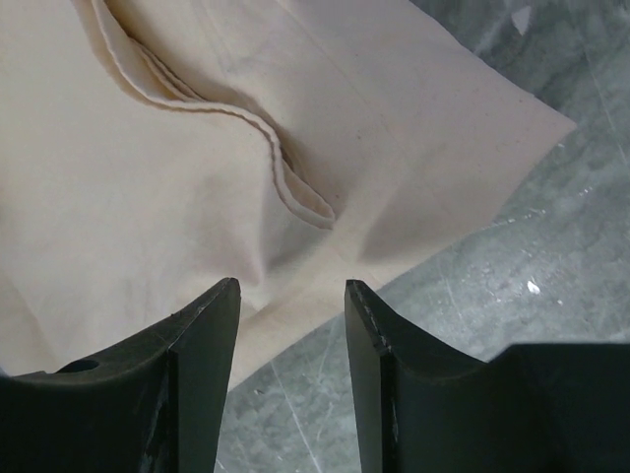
Q: Should the TCP slide left or right to align with the cloth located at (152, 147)?
A: left
Q: From the camera, how far is the cloth? Measure in m. Round it. Just the number.
A: 0.24
